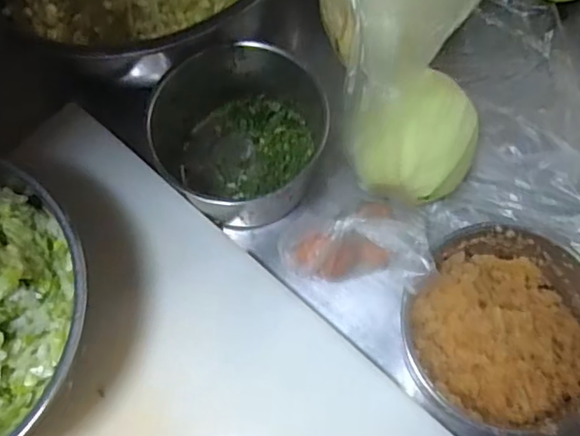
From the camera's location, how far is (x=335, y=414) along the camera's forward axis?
50.0 cm

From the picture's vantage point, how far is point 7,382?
0.441 m

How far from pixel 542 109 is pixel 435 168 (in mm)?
177

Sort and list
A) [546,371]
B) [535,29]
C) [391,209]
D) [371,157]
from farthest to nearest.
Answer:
1. [535,29]
2. [391,209]
3. [371,157]
4. [546,371]

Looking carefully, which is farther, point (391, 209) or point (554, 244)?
point (391, 209)

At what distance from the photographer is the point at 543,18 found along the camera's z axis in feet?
2.033

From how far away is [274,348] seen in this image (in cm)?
51.2

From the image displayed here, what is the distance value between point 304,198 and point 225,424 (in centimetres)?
21.7

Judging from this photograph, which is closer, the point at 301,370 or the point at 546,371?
the point at 546,371

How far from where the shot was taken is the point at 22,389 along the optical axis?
17.53 inches

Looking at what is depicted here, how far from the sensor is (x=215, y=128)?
23.62 inches

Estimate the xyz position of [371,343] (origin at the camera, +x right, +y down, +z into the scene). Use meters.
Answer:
(0.072, 0.111, 0.529)

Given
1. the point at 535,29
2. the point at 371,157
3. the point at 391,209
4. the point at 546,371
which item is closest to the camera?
the point at 546,371

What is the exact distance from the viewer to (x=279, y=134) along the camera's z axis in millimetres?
588

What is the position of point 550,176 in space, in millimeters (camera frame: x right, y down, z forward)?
(226, -36, 516)

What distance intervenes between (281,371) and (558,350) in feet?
0.724

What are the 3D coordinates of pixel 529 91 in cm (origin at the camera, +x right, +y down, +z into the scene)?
(24.3, -12.8, 60.4)

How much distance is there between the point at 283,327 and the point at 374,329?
84 mm

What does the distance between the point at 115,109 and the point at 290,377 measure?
17.43 inches

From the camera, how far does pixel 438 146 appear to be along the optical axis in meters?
0.484

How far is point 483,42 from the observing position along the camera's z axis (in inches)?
24.59

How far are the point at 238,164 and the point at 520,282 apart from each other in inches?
10.98

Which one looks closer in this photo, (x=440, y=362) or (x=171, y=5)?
(x=440, y=362)
